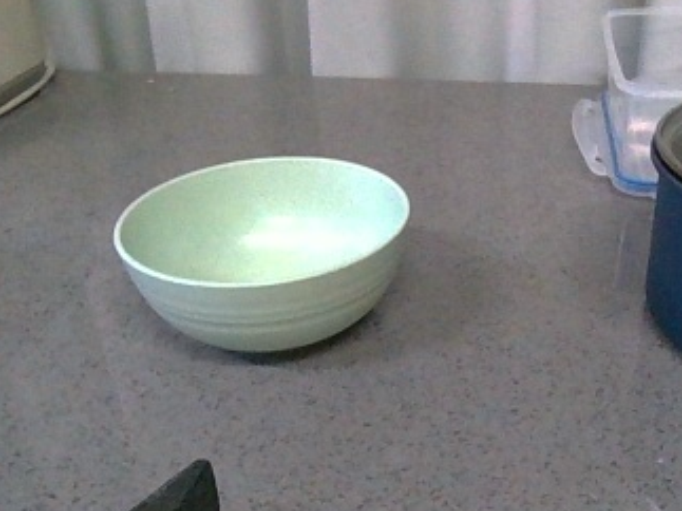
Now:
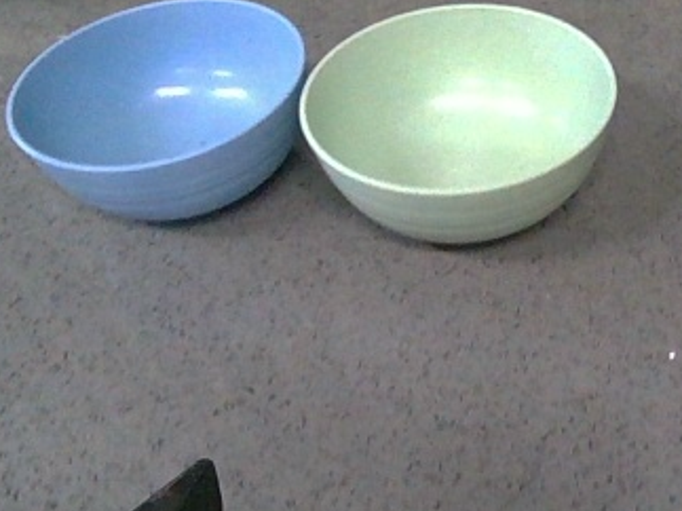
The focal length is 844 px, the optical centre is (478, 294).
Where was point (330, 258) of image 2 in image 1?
[144, 378]
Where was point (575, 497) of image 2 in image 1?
out of view
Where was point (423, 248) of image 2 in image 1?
[239, 362]
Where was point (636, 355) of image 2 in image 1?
[446, 432]
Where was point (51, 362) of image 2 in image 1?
out of view
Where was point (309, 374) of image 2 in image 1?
[117, 476]
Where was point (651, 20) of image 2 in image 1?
[449, 187]
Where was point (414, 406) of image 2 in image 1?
[228, 493]
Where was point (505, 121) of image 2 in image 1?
[318, 259]
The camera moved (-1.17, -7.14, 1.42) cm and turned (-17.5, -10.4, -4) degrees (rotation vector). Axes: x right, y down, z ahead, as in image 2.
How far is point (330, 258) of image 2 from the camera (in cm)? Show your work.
Same point in image 1: (144, 378)
Lens distortion: small
With the camera's turn undone = (144, 378) rotated by (17.5, 10.4, 4) degrees = (311, 102)
Parallax in y = 102 - 258 = -156 px
Pixels from centre = 102 - 294 = -192 px
Depth = (focal length * move down - pixels from centre * move ahead) / parallax = (844 * (-7.14) - (-192) * 1.42) / (-156) = (-6026.16 - (-272.64)) / (-156) = -5753.52 / (-156) = 36.9 cm
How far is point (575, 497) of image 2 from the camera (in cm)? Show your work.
Same point in image 1: out of view, so can't triangulate
Depth: about 28.4 cm
